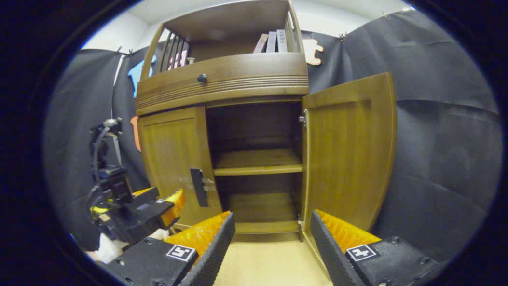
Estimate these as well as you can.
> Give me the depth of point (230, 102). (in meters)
0.397 meters
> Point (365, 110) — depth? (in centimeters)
15.9 centimeters
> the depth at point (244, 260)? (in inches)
16.3 inches
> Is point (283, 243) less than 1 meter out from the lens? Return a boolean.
true
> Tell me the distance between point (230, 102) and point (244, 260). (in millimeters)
612 millimeters
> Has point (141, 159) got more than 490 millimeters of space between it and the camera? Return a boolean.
true
